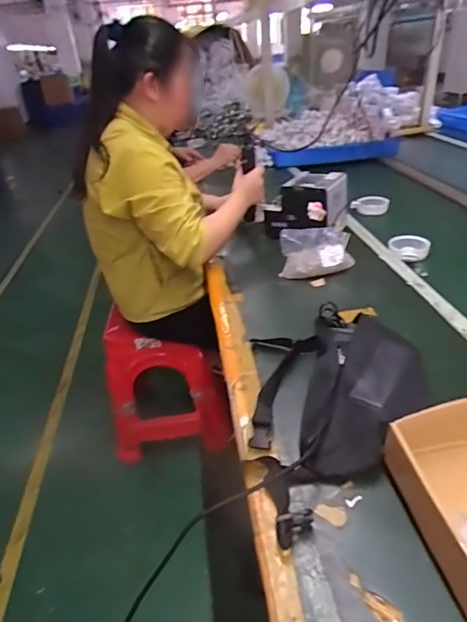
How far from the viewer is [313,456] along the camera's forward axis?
0.52 metres

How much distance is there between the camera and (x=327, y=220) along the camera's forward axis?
1.02 meters

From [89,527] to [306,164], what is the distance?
4.923 feet

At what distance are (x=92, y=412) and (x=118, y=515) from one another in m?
0.36

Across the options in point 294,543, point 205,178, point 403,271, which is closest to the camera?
point 294,543

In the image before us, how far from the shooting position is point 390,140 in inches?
67.08

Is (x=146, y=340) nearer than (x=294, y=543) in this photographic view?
No

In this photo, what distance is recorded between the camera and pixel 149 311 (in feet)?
3.72

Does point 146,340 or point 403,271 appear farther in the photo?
point 146,340

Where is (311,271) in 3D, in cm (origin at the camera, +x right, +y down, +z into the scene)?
(16.8, -8.6, 91.7)

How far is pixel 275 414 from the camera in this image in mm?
610

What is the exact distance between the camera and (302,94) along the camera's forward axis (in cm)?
234.9

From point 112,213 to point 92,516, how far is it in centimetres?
90.2

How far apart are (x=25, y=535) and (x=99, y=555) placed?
21.7cm

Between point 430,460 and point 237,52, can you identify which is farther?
point 237,52

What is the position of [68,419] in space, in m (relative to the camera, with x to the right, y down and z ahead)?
(-0.591, 0.388, 1.526)

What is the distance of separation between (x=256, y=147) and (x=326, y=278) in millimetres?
1048

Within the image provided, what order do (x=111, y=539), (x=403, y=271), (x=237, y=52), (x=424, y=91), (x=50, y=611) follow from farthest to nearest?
(x=237, y=52), (x=424, y=91), (x=111, y=539), (x=50, y=611), (x=403, y=271)

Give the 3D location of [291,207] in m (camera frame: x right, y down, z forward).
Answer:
(0.142, -0.255, 1.050)

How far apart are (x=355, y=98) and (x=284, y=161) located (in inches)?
29.80

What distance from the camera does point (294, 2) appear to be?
136.3 cm

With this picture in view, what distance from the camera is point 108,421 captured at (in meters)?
1.43

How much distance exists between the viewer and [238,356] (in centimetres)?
72.8
